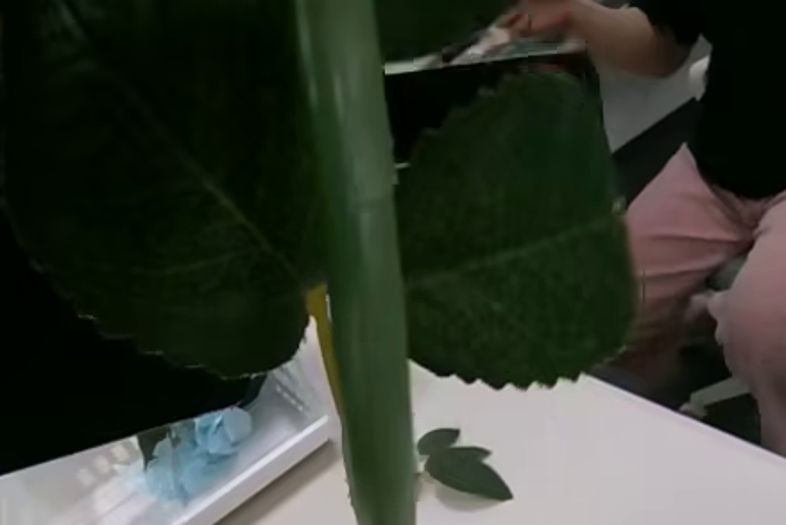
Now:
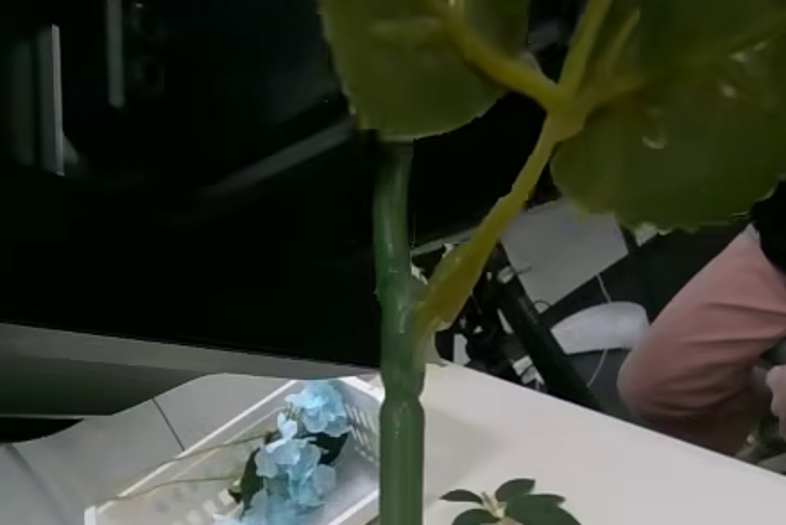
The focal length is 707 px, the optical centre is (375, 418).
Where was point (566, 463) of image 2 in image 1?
[495, 411]
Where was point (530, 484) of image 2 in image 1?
[455, 435]
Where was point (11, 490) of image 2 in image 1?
out of view
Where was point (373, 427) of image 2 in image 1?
[290, 368]
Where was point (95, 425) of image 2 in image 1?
hidden
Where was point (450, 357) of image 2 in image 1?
hidden
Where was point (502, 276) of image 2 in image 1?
hidden
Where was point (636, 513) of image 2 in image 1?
[564, 472]
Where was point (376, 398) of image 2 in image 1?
hidden
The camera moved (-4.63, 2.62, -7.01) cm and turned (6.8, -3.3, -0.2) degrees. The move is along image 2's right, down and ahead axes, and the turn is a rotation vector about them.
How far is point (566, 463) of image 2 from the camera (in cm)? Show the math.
In image 1: (495, 411)
Lens distortion: small
Corrected for the turn = (495, 411) rotated by (-6.8, 3.3, 0.2) degrees = (538, 496)
Parallax in y = 496 - 463 = 33 px
Pixels from centre = 496 - 418 = 78 px
Depth = (focal length * move down - pixels from centre * move ahead) / parallax = (707 * 2.62 - 78 * (-7.01)) / 33 = (1852.34 - (-546.78)) / 33 = 2399.12 / 33 = 72.7 cm
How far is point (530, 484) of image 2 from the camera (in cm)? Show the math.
In image 1: (455, 435)
Lens distortion: small
Corrected for the turn = (455, 435) rotated by (-6.8, 3.3, 0.2) degrees = (497, 520)
Parallax in y = 520 - 484 = 36 px
Pixels from centre = 520 - 418 = 102 px
Depth = (focal length * move down - pixels from centre * move ahead) / parallax = (707 * 2.62 - 102 * (-7.01)) / 36 = (1852.34 - (-715.02)) / 36 = 2567.36 / 36 = 71.3 cm
